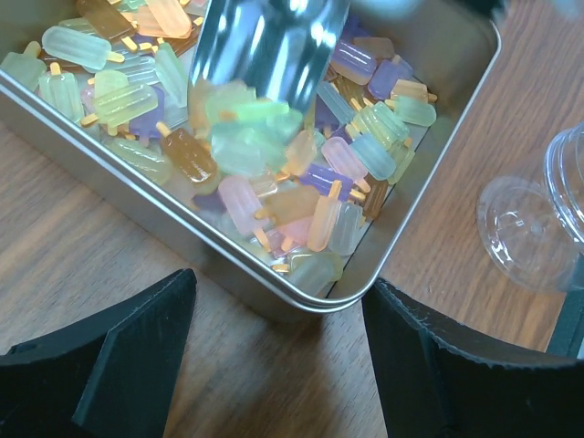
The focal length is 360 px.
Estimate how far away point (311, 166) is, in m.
0.18
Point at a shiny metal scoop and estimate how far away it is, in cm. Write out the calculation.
Position in the image: (275, 45)
Opposite edges: (204, 25), (328, 56)
Apparent span = √((328 - 204)² + (56 - 25)²) = 128 px
Actual span ≈ 6.6 cm
Depth = focal length · actual span / apparent span = 360 · 6.6 / 128 = 18.6 cm
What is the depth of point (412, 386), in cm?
8.8
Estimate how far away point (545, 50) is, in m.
0.29
